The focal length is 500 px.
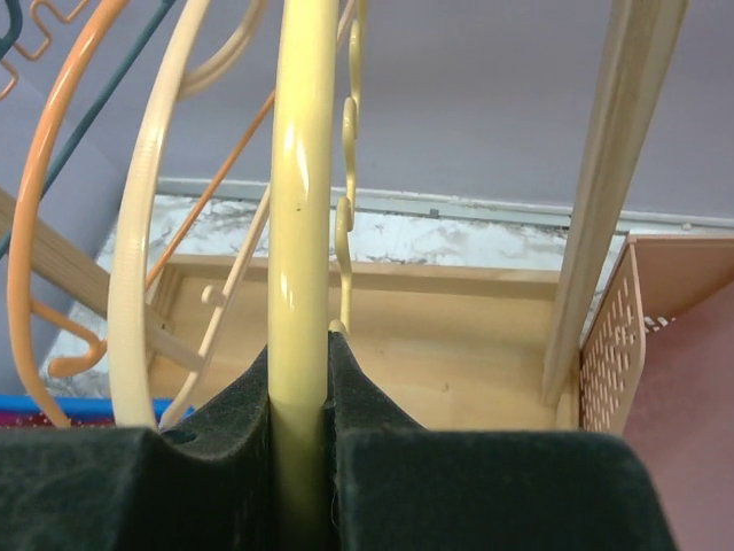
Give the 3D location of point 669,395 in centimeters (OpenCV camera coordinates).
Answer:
(24.2, 9.7, 41.5)

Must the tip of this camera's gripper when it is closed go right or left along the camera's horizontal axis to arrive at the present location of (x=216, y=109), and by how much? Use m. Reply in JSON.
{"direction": "left", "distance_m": 0.193}

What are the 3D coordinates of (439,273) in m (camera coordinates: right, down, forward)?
(0.087, -0.002, 0.612)

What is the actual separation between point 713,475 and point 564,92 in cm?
35.9

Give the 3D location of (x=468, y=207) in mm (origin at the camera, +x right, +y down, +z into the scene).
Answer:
(140, -95, 704)

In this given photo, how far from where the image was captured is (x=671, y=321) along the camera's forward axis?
42.2 centimetres

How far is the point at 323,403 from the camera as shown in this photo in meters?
0.09

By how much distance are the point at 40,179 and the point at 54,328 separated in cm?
69.6

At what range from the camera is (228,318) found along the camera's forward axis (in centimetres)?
70.1

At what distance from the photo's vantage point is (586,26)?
0.45 meters

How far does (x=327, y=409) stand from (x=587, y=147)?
231 millimetres

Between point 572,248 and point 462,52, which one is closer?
point 572,248

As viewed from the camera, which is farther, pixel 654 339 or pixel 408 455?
pixel 654 339

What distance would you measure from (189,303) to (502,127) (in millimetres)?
493

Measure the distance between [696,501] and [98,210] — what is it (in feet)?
3.04

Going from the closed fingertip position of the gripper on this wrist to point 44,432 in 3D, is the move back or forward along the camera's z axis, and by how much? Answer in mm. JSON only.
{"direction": "back", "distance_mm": 115}

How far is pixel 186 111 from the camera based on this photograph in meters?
0.70

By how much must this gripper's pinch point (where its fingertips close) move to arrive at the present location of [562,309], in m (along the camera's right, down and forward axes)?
(0.159, 0.005, 0.227)

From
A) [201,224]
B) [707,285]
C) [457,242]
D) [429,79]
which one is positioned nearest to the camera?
[707,285]

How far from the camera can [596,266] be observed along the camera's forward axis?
1.024 feet

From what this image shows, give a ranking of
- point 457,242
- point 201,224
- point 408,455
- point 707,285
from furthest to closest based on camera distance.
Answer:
point 201,224
point 457,242
point 707,285
point 408,455

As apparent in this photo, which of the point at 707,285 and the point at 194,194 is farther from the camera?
the point at 194,194

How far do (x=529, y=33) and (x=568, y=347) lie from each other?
0.926 ft

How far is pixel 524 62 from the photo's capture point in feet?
1.61

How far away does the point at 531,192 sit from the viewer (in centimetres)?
66.6

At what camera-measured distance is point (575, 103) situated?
20.55 inches

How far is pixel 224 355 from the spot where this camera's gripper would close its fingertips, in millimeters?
567
